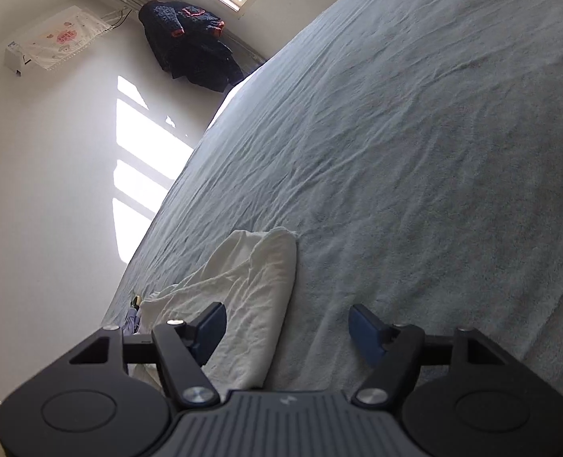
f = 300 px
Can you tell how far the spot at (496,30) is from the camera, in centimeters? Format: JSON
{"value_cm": 17.7}

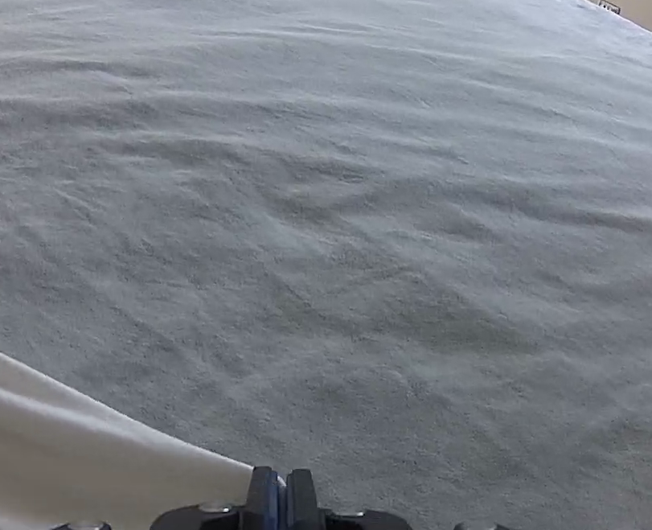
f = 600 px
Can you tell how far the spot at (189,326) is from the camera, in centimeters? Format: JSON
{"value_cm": 23.5}

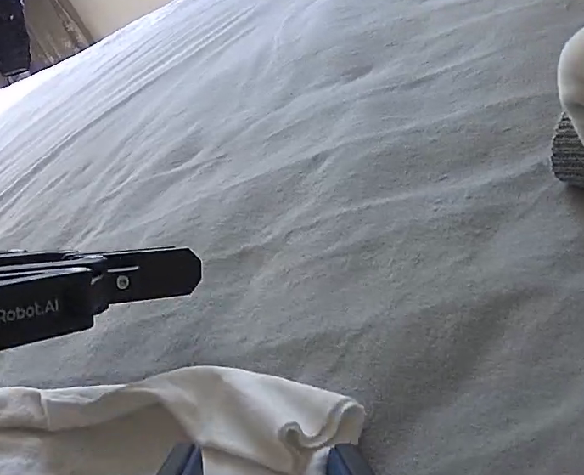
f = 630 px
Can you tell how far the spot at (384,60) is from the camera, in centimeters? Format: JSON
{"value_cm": 39.4}

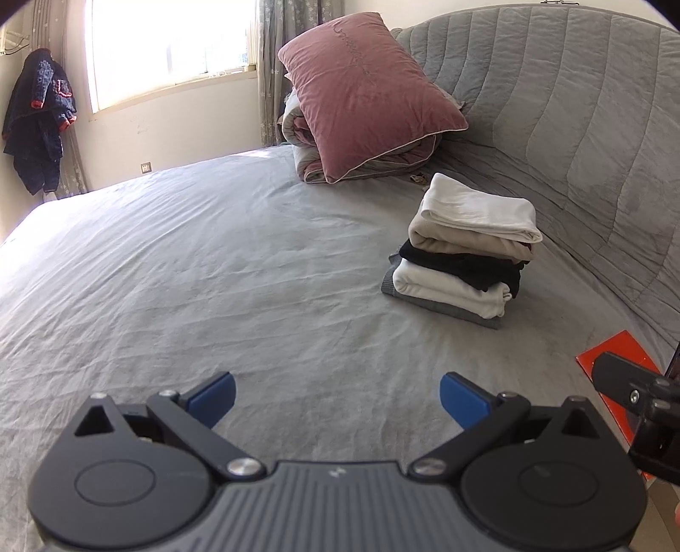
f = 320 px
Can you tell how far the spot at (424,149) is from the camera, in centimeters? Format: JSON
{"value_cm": 95.0}

